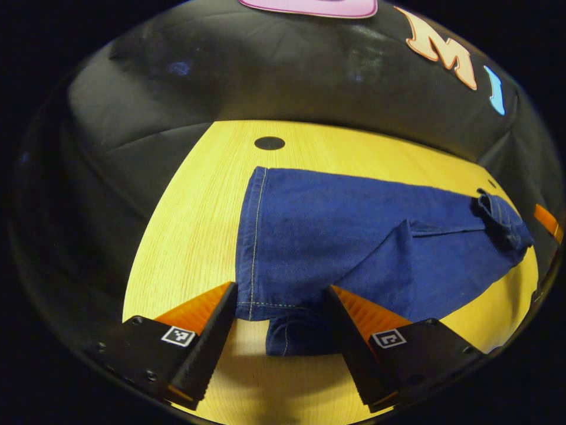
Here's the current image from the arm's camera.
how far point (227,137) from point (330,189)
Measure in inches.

10.2 in

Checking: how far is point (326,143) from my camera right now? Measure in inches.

13.8 in

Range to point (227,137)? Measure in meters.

0.352 m

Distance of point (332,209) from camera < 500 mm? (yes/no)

yes

